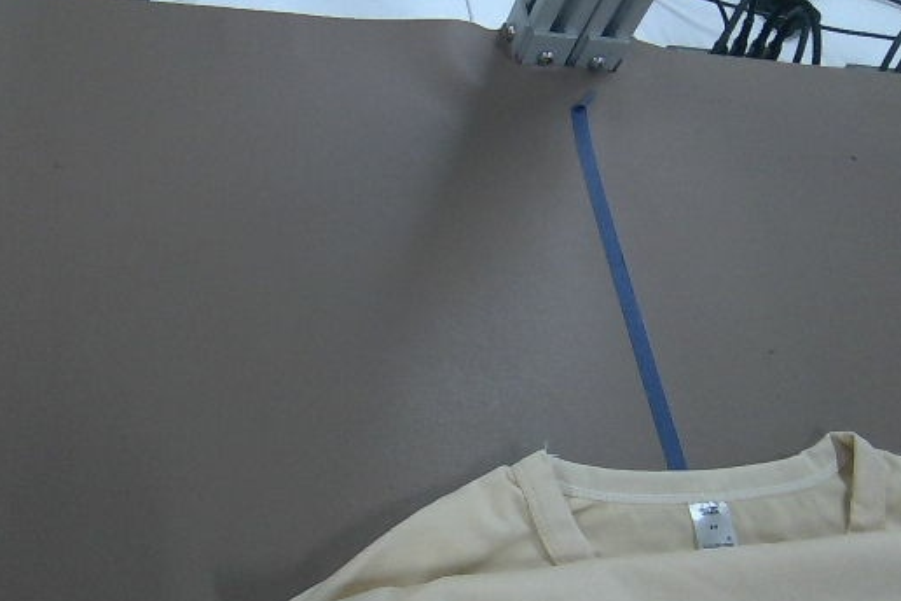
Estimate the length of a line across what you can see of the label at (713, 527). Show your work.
Real size ≈ 2.0 cm
Opposite edges: (709, 502), (717, 547)
Size in the image = √((717 − 709)² + (547 − 502)²) = 46 px
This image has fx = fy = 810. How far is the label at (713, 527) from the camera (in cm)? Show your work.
Depth = focal length × real size / size in the image = 810 × 2.0 / 46 = 35.2 cm
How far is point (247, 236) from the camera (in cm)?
38.3
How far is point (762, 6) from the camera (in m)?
0.71
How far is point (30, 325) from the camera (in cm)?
34.1
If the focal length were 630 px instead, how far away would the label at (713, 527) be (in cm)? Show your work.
Depth = focal length × real size / size in the image = 630 × 2.0 / 46 = 27.4 cm
